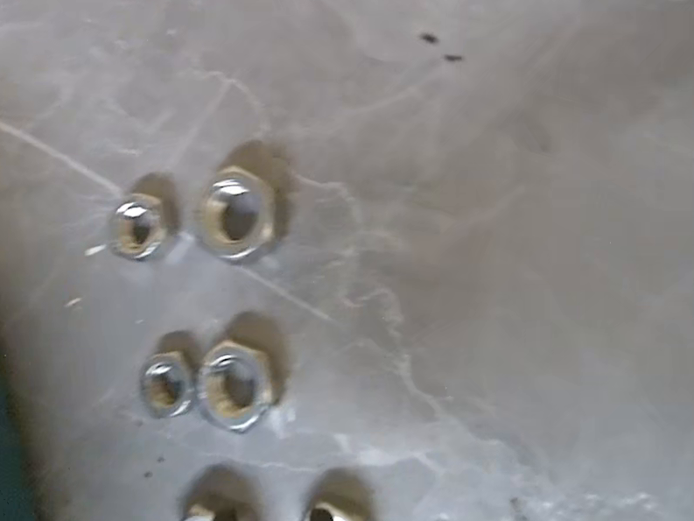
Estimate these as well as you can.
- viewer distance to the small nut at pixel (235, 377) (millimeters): 169
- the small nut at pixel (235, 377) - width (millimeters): 22
